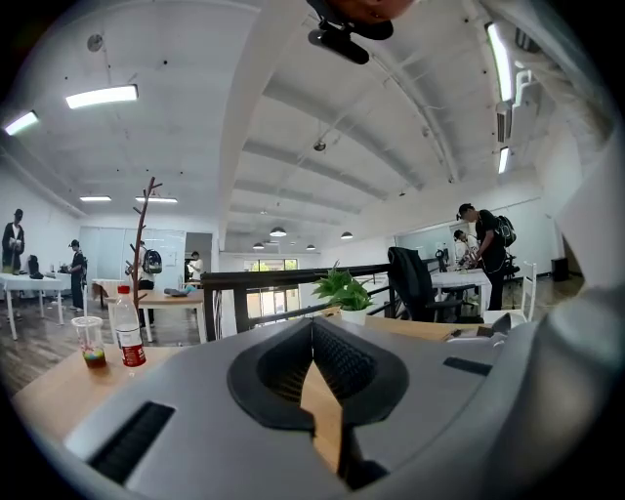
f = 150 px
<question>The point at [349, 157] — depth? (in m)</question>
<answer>3.34 m.</answer>
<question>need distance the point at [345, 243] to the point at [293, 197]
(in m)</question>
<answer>3.10 m.</answer>
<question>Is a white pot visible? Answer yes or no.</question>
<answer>Yes.</answer>
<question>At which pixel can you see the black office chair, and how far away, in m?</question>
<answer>[413, 282], 1.07 m</answer>
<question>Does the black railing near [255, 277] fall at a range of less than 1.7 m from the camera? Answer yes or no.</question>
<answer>Yes.</answer>
